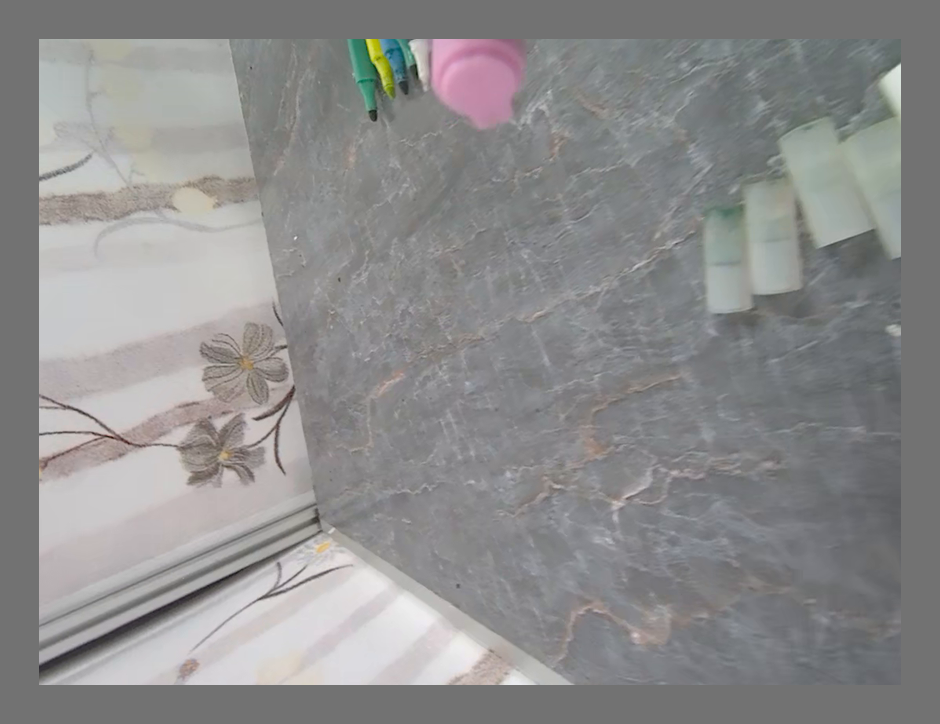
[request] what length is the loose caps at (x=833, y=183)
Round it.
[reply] ~3 cm
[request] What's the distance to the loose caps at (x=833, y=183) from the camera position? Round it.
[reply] ~16 cm
